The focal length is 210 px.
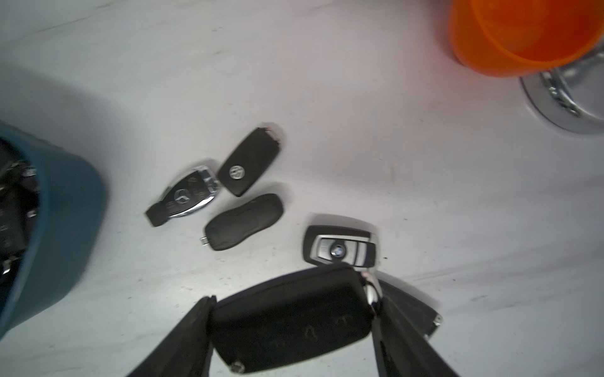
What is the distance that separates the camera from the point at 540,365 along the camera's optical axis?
0.708 ft

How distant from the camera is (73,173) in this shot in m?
0.187

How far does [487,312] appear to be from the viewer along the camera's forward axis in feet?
0.707

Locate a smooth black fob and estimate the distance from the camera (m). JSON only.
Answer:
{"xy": [244, 221], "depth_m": 0.194}

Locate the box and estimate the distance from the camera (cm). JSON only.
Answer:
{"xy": [62, 202], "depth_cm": 16.9}

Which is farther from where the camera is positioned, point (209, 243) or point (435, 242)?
point (435, 242)

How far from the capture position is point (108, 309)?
0.209 meters

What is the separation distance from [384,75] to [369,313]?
219 mm

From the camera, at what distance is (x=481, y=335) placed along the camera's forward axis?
0.706 ft

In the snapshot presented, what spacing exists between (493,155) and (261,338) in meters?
0.275

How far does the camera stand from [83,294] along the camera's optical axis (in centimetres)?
20.9

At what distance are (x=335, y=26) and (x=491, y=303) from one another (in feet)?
1.021

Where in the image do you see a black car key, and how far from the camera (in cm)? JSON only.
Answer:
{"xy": [287, 319], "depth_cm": 7.4}

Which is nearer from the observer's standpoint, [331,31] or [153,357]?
[153,357]

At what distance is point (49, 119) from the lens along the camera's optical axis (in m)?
0.212

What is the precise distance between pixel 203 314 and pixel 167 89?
21.6 centimetres

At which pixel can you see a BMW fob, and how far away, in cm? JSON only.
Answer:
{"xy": [341, 250], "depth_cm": 19.7}

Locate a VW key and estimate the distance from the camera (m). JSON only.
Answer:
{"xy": [248, 166], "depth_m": 0.200}

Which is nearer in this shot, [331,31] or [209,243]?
[209,243]

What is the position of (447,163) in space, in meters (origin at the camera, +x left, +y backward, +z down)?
(-0.159, -0.219, -0.024)

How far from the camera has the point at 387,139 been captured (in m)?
0.219

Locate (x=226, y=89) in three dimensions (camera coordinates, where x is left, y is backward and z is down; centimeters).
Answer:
(7.0, -21.7, -9.5)
